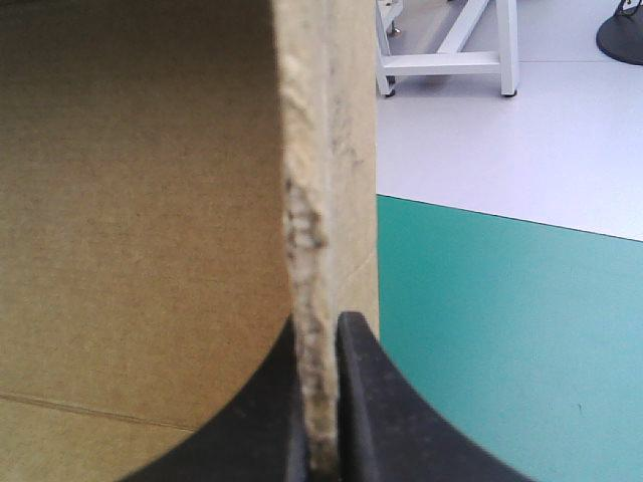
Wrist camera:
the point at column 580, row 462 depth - 442mm
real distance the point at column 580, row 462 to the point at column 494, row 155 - 1512mm
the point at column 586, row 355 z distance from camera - 505mm
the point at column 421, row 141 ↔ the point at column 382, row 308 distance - 1513mm
